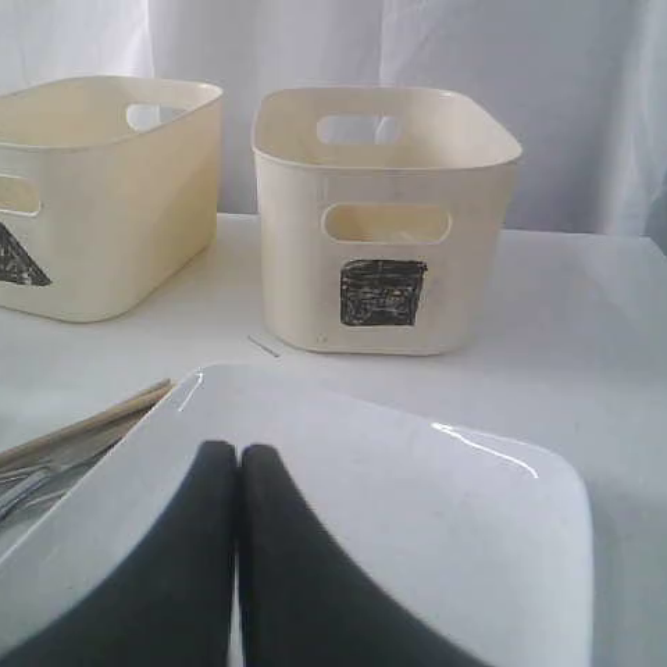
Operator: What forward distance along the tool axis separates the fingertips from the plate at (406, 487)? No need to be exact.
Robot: It's 20 cm.
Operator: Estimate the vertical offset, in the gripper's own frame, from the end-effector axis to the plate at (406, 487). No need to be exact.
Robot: It's 14 cm down.
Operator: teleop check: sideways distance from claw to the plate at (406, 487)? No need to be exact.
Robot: Roughly 9 cm right.
